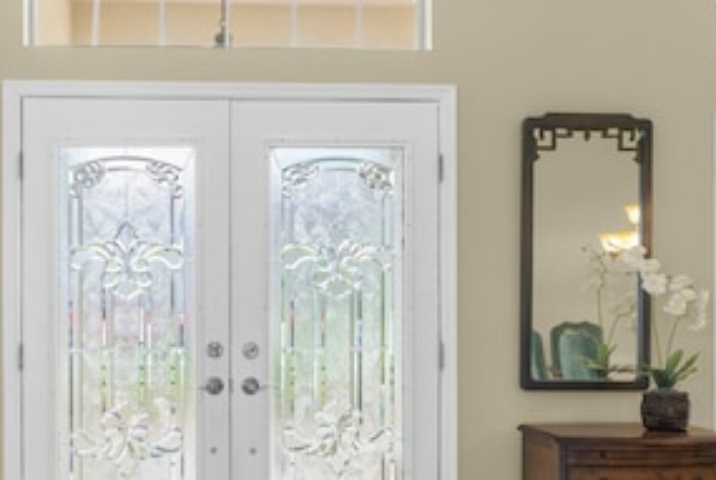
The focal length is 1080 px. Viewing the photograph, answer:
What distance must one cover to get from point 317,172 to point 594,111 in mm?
1176

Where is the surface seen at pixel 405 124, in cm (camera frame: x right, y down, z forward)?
(19, -47, 456)

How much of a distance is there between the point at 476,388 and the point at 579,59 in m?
1.43

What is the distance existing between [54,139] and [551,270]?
2.10 meters

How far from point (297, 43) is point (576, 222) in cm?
137

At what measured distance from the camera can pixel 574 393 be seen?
15.0 feet

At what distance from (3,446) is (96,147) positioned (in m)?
1.27

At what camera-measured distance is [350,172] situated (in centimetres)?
452

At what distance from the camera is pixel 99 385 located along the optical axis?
4.30 meters

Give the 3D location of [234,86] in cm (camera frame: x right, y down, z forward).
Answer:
(-50, -62, 445)

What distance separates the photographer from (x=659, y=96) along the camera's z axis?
4750 mm

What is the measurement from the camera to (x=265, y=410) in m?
4.38

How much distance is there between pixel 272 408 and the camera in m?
4.39

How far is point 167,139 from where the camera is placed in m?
4.40

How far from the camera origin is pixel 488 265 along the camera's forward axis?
4572 mm

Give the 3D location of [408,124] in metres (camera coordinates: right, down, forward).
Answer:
(0.20, -0.47, 4.56)

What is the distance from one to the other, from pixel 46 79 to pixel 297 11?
108 centimetres

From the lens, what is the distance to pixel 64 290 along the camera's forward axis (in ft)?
14.1
